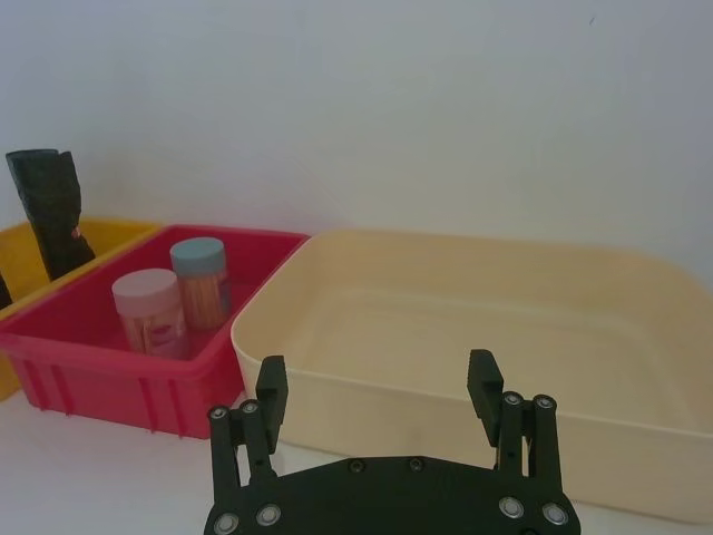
Which sits closer to the camera, the spot at pixel column 309, row 460 or the spot at pixel column 96, row 159, in this frame? Reply in plain English. Answer: The spot at pixel column 309, row 460 is closer to the camera.
Which sits closer to the camera, the spot at pixel column 132, row 51 or the spot at pixel column 482, row 451, in this frame? Reply in plain English. Answer: The spot at pixel column 482, row 451 is closer to the camera.
Which sits closer to the camera, the spot at pixel column 383, row 279 or the spot at pixel column 606, row 207, in this frame? Reply in plain English. Answer: The spot at pixel column 606, row 207 is closer to the camera.
